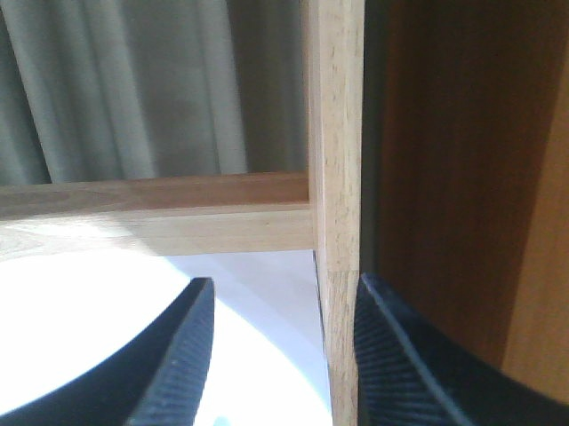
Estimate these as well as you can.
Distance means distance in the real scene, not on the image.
So how far is the spot at pixel [198, 303] from the spot at pixel [338, 68]? No need to be exact.
Answer: Approximately 91 mm.
Find the distance between the spot at pixel [107, 153] and the camera. No need to be exact.
Answer: Approximately 670 mm.
Report the depth value at the spot at pixel [208, 343]. No need to be exact.
Answer: Approximately 111 mm.
What's the z-distance of the spot at pixel [338, 68] from the camera? No need to be exact.
Answer: Approximately 147 mm.
